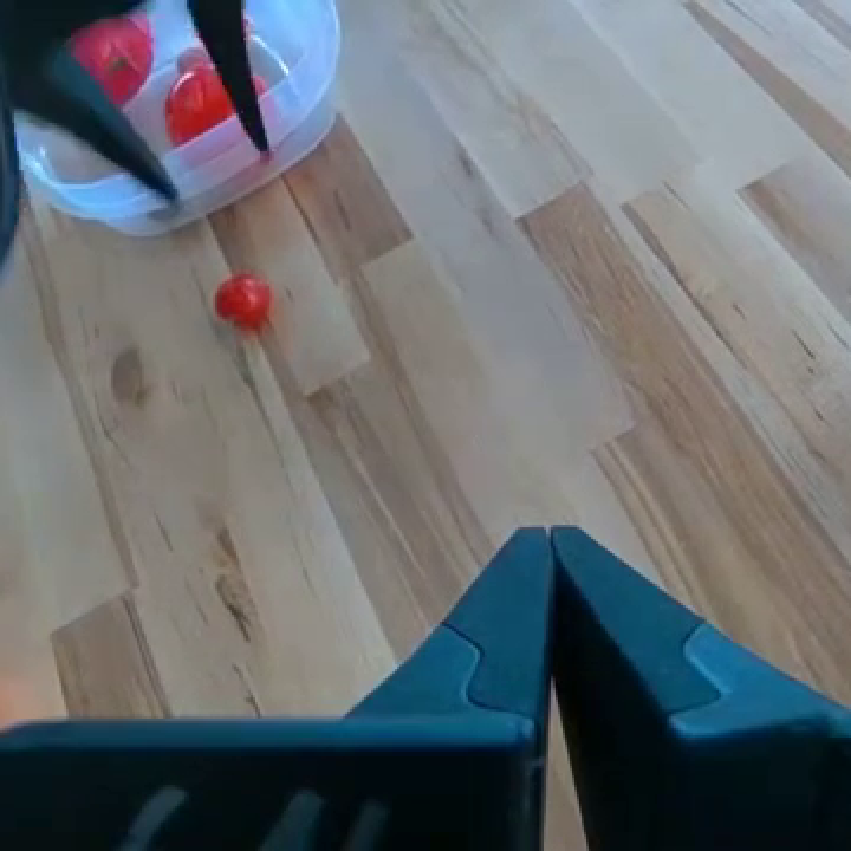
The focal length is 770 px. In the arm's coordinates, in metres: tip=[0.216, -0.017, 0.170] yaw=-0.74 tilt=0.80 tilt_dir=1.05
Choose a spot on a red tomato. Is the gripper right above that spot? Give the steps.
Red tomato: at (244, 296)
Going straight down, the gripper lands at: (617, 689)
Gap right in the picture ≈ -0.158 m
Gap up in the picture ≈ 0.175 m
Picture right, in the arm's axes = (cos(yaw), sin(yaw)) = (cos(-0.74), sin(-0.74)) = (0.738, -0.674)
Picture up, in the arm's axes = (-sin(yaw), cos(yaw)) = (0.674, 0.738)
Move = gap right * picture right + gap up * picture up = -0.158 * (0.738, -0.674) + 0.175 * (0.674, 0.738) = (0.001, 0.236) m
Goal = tip + move = (0.216, -0.017) + (0.001, 0.236) = (0.217, 0.219) m
Length of the move = sqrt(0.001^2 + 0.236^2) = 0.236 m
Lined up (within 0.02 m)? 0.236 >= 0.02, so no
